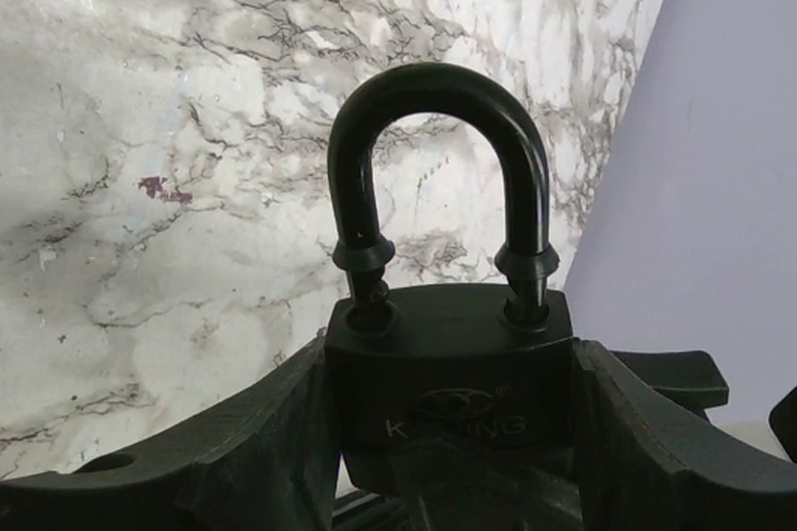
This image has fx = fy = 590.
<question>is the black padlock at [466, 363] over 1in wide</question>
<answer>Yep.</answer>
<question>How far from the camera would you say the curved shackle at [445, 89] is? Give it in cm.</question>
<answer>~9.7cm.</answer>
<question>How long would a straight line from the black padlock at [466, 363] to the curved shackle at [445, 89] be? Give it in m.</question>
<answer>~0.053m.</answer>
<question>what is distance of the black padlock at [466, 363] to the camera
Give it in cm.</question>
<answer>~11.8cm.</answer>
